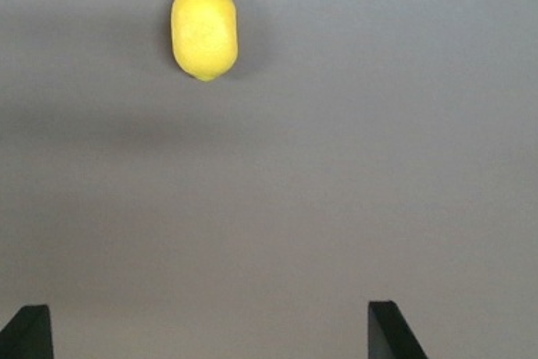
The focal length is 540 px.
Counting only the direction the gripper points, the lemon is ahead of the jaw tips by 30cm.
For a straight-on approach to the lemon, shift the end effector 2cm left and 10cm up.
